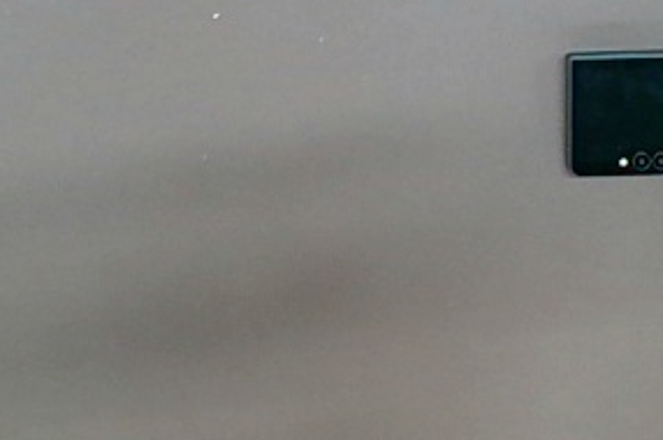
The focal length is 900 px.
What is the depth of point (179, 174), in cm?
63.0
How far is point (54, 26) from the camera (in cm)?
61.4
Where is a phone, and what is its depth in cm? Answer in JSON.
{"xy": [622, 114], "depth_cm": 60.1}
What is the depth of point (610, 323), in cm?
63.6
